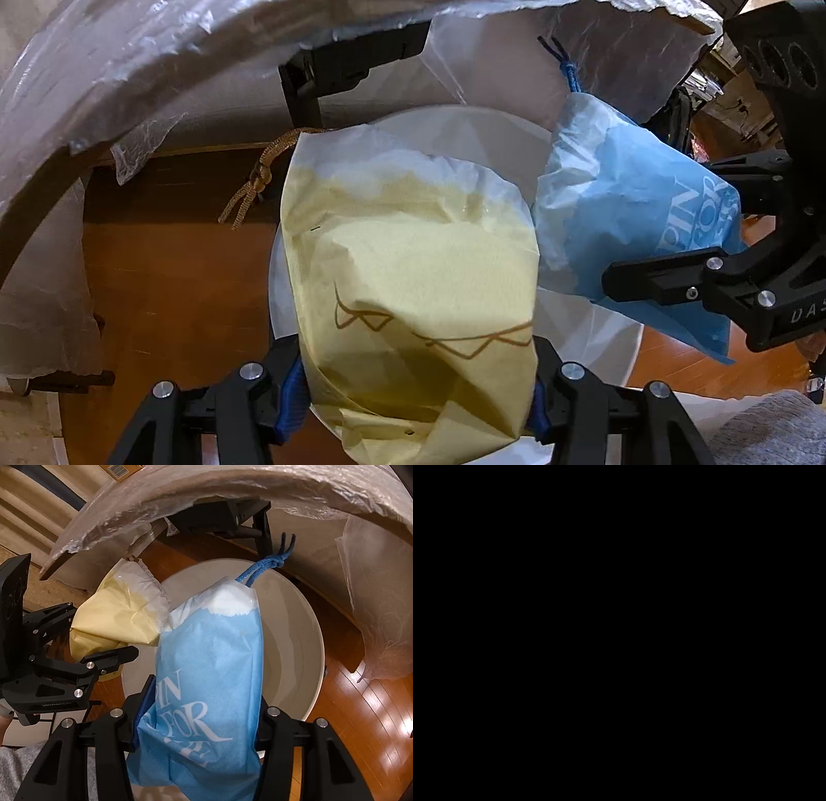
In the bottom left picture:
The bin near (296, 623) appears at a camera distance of 0.184 metres.
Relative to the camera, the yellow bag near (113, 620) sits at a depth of 0.112 metres.
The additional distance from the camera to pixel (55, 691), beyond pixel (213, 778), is 0.020 metres.
